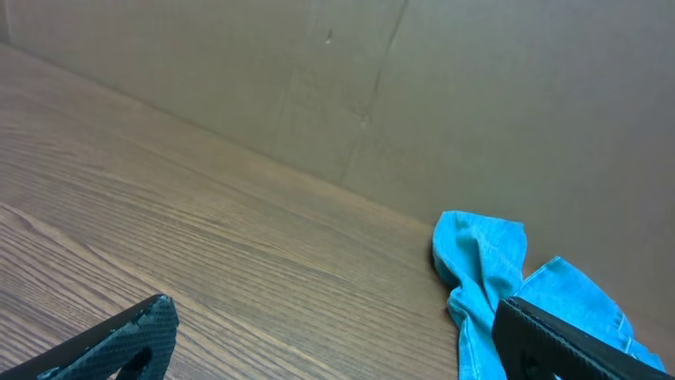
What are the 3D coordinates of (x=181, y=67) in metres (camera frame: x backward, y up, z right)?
(-0.657, 0.234, -0.295)

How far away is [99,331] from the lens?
0.07 m

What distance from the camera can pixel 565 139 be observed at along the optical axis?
0.52 meters

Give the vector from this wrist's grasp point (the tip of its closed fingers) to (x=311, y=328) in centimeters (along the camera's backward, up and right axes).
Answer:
(-23.6, -10.1, -2.2)

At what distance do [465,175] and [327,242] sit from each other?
0.27 meters

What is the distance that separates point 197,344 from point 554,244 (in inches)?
22.57

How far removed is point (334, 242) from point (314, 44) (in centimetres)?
33.3

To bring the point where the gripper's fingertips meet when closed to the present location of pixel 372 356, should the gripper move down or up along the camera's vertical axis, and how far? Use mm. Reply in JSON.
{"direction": "down", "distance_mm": 125}

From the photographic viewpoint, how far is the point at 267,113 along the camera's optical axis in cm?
64.1

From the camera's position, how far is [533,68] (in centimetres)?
50.1

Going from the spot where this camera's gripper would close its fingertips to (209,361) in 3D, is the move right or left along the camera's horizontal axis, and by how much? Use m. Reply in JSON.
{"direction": "left", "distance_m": 0.098}

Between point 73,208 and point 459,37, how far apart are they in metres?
0.55

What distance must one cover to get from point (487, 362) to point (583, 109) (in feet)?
1.30

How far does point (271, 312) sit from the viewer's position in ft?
1.09

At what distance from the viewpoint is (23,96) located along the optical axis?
0.56 m

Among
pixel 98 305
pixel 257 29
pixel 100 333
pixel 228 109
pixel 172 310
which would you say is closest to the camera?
pixel 100 333

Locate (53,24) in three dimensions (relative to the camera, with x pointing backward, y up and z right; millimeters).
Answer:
(-708, 341, -586)

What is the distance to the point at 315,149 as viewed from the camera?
0.64 m

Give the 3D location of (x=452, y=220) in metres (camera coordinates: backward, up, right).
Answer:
(-0.551, -0.051, 0.191)

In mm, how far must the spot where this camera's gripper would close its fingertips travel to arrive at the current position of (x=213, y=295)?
268

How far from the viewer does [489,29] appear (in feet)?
1.64

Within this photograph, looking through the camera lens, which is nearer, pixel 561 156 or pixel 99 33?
pixel 561 156

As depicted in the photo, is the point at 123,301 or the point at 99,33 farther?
the point at 99,33

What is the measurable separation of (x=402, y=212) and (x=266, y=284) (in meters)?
0.34

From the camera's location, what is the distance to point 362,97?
58.4 centimetres

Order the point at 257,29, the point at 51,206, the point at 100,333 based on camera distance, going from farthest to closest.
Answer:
the point at 257,29 → the point at 51,206 → the point at 100,333
